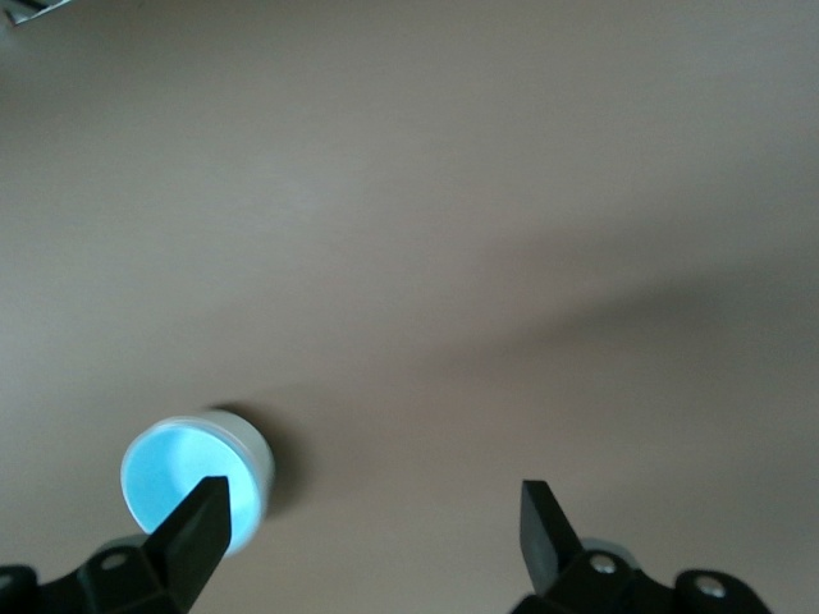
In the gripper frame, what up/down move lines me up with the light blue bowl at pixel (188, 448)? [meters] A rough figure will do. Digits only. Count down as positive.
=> 0.10
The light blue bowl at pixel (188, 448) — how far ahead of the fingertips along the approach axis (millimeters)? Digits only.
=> 273
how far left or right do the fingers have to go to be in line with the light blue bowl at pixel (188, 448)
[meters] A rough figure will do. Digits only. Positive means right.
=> -0.19
